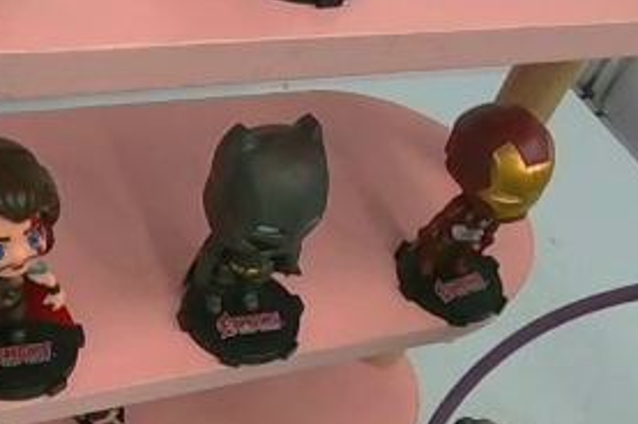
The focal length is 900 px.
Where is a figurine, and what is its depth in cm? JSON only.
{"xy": [500, 150], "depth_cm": 37.8}
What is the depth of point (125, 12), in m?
0.25
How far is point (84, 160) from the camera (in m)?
0.46
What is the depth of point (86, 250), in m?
0.42
